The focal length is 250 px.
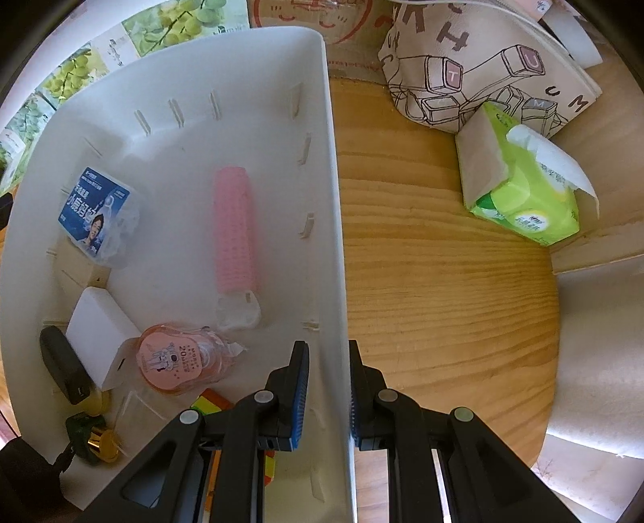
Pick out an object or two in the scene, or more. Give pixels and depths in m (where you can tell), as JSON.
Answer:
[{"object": "printed canvas bag", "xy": [483, 60]}, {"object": "pink roller", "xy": [236, 229], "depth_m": 0.192}, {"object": "blue packet", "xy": [95, 213]}, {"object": "pink tape dispenser", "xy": [173, 358]}, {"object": "white bin", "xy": [334, 201]}, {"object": "green tissue pack", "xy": [523, 189], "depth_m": 0.158}]

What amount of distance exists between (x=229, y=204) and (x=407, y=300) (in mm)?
174

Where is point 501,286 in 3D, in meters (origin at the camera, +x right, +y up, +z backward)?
(0.185, -0.003, -0.217)

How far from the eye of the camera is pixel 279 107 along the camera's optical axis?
0.209 m

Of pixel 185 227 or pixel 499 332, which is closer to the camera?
pixel 185 227

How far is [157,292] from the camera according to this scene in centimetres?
17.9

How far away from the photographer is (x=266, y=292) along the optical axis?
0.190 m

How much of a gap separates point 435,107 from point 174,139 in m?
0.274

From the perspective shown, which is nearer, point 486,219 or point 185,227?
point 185,227

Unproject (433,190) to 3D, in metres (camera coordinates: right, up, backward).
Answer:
(0.106, 0.093, -0.220)

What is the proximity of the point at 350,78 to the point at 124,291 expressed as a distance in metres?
0.341

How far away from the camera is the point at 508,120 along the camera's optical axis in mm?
156

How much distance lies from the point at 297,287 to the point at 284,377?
9.8cm

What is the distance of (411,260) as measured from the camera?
21.2 cm

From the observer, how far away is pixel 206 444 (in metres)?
0.063

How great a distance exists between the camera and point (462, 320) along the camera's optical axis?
8.30 inches

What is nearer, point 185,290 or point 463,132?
point 185,290

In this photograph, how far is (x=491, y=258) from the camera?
21.8cm
